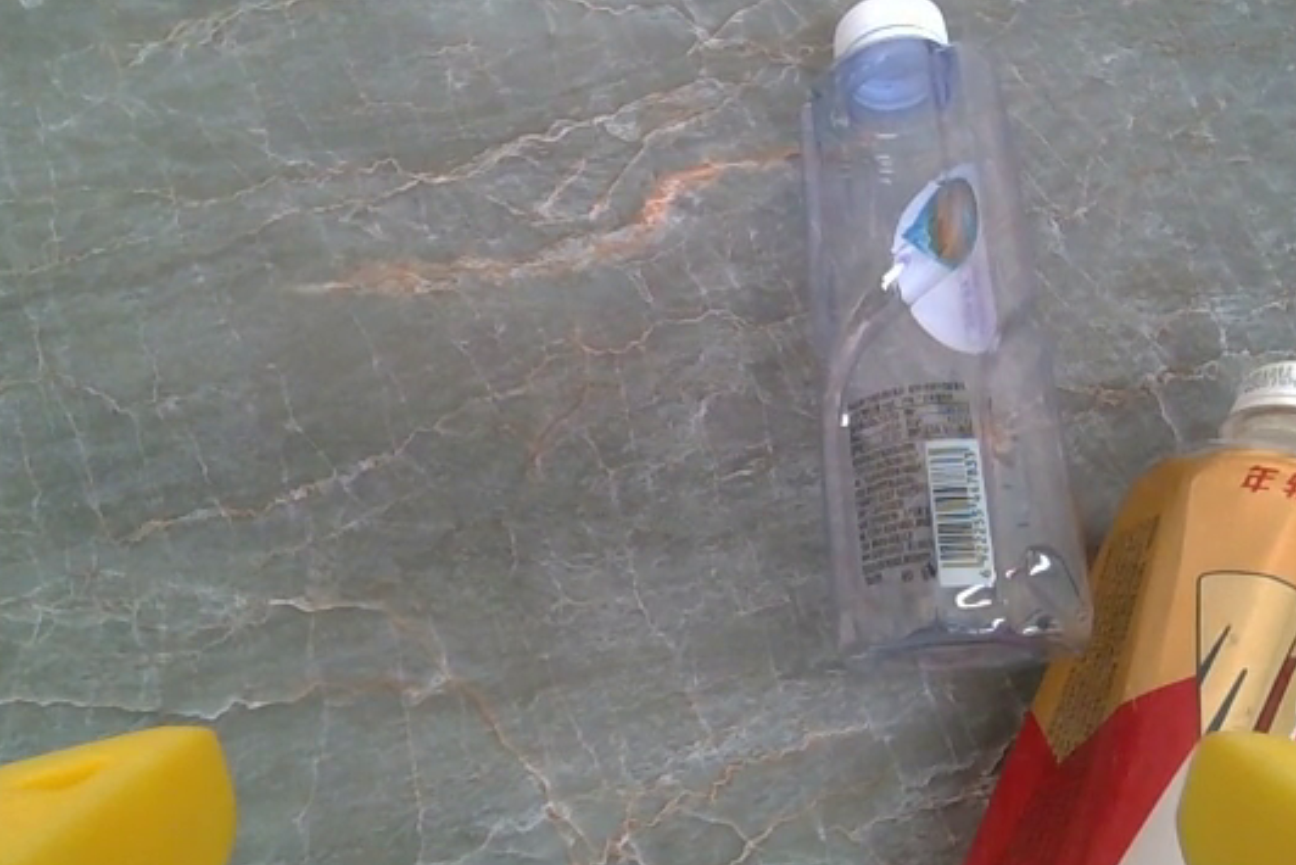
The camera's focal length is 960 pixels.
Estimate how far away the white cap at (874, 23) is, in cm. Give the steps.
True size ≈ 2.8 cm
Endpoints: (837, 30), (940, 13)
Apparent size = √((940 - 837)² + (30 - 13)²) = 104 px
Depth = focal length · true size / apparent size = 960 · 2.8 / 104 = 25.8 cm
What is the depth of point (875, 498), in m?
0.201
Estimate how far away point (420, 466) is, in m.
0.227
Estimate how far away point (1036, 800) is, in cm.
19.4
